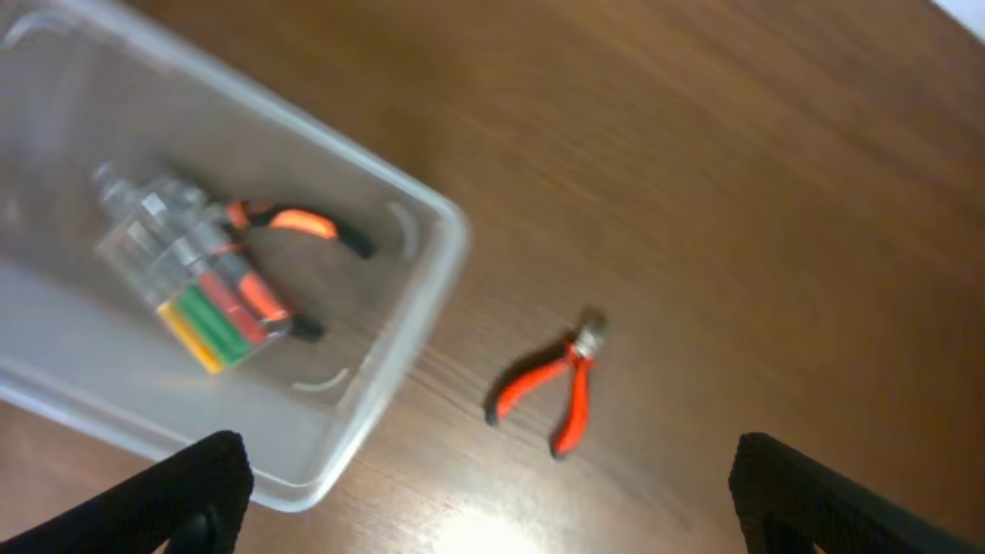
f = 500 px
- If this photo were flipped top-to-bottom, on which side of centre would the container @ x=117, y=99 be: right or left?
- left
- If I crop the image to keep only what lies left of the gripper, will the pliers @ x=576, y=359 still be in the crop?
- no
